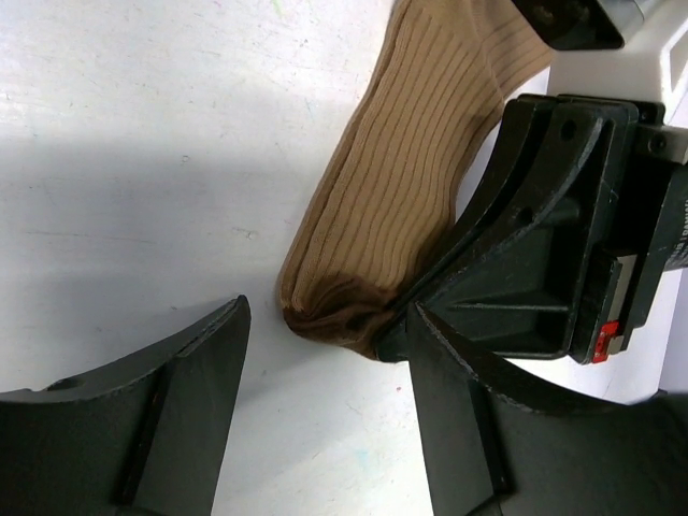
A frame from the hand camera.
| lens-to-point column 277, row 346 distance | 16.7 cm |
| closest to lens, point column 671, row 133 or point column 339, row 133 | point column 671, row 133 |
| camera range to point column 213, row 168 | 13.8 cm |
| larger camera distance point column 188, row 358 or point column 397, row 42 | point column 397, row 42 |
